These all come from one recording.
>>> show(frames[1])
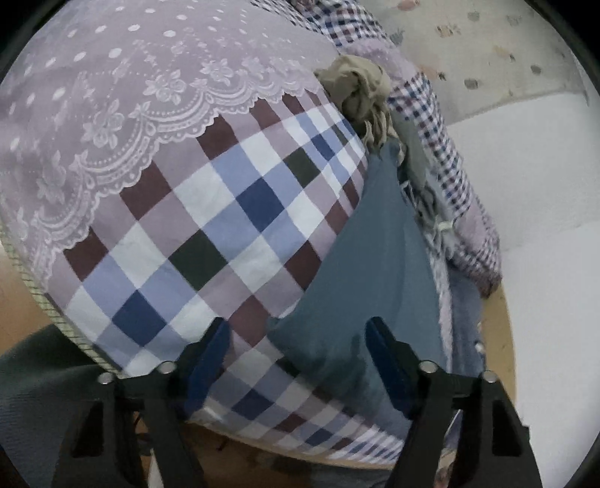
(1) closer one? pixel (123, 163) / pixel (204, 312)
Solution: pixel (123, 163)
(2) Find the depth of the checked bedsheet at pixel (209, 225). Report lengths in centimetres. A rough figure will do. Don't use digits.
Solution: twelve centimetres
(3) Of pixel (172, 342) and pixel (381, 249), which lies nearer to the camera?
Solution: pixel (172, 342)
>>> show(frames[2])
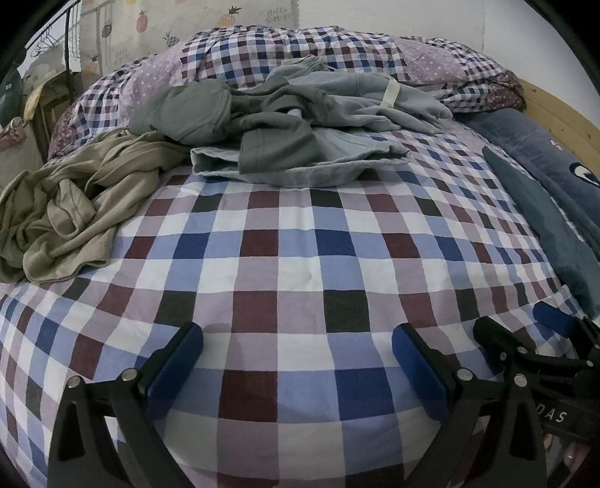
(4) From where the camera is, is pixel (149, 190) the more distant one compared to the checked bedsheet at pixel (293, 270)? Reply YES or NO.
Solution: YES
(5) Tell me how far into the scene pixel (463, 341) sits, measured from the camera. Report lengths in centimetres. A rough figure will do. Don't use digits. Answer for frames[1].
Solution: eighty-two centimetres
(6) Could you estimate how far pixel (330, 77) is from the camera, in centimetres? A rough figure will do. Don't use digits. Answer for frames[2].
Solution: thirty-six centimetres
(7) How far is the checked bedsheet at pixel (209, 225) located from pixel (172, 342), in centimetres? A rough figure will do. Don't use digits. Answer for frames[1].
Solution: seven centimetres
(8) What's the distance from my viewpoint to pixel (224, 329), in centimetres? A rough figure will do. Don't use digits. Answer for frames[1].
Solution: eleven centimetres
